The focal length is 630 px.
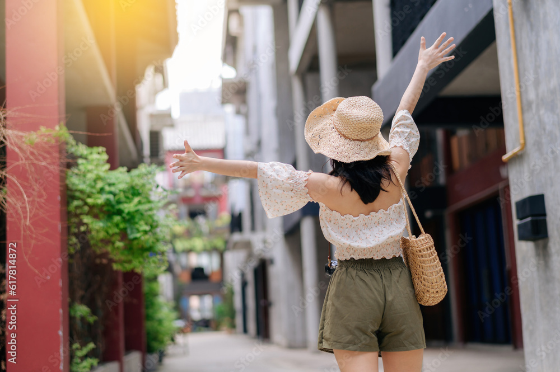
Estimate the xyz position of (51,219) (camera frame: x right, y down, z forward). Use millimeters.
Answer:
(-1890, 278, 5188)

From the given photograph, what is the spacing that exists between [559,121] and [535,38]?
688mm

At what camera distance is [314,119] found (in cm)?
282

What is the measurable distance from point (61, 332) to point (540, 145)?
396 centimetres

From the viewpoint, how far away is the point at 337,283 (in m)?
2.46

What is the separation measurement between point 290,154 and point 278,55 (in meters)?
2.54

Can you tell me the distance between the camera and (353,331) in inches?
91.1

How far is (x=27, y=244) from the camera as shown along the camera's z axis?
5031 mm

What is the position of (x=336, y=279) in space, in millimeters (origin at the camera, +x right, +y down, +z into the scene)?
(223, 371, 2492)

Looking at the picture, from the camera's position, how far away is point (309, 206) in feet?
42.8

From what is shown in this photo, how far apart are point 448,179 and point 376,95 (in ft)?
22.1

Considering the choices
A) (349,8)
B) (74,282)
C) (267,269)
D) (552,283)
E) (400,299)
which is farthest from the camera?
(267,269)

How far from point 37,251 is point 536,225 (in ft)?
12.6

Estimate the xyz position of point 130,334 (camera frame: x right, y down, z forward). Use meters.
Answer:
(-2.80, 2.78, 11.78)

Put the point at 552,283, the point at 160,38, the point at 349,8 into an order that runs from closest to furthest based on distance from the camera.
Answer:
the point at 552,283 < the point at 349,8 < the point at 160,38

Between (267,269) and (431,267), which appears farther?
(267,269)

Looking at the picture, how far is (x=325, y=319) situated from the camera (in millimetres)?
2467

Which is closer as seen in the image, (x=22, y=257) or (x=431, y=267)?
(x=431, y=267)

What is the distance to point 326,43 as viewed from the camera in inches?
436

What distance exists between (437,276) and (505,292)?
10720 mm

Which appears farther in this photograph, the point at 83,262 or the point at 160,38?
the point at 160,38

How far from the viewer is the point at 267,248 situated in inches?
786

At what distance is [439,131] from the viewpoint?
1520 centimetres
